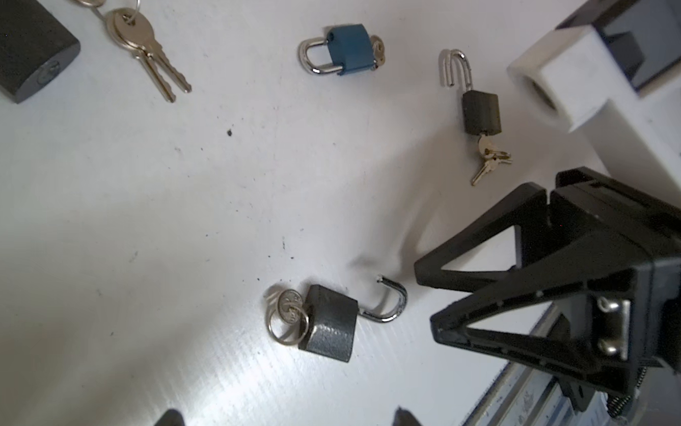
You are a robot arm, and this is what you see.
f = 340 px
Operator: Tell me if the larger black padlock at 9,40 is farther away than the spot at 237,70. Answer yes or no.
Robot: No.
Operator: distance camera the spot at 61,410
Use mm.
Robot: 108 millimeters.
Operator: How far does the camera sit from the key at 287,304 in mm?
Robot: 170 millimeters.
Operator: the depth at the shackle at 387,301 in mm?
Robot: 213 millimeters.
Operator: am i right that the spot at 671,299 is further from camera than the blue padlock at 350,48
Answer yes or no.
Robot: No.
